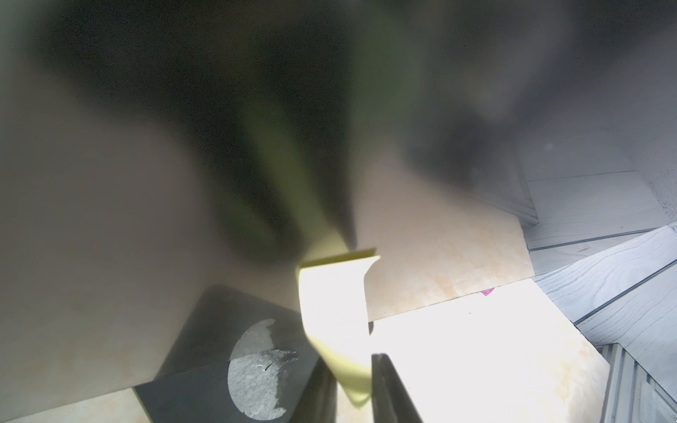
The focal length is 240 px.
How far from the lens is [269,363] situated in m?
0.284

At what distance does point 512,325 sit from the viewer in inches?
17.69

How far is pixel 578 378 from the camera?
0.446m

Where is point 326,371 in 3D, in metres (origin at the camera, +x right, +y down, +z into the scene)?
(-0.006, 0.047, 0.078)

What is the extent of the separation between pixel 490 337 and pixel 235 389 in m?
0.414

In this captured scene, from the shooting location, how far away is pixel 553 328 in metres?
0.481

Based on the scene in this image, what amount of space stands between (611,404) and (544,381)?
0.503 feet

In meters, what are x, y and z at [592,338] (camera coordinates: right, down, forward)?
(0.576, 0.258, 0.547)

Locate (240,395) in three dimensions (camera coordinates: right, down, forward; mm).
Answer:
(-115, 183, 262)

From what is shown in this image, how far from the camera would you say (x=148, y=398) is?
237 mm

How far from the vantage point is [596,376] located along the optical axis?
46.1cm

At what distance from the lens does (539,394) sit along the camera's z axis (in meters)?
0.402

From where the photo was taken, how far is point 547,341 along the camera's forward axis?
0.461 meters

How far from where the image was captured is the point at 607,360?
0.501 m

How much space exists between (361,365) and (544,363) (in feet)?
1.795

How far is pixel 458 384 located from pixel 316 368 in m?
0.386
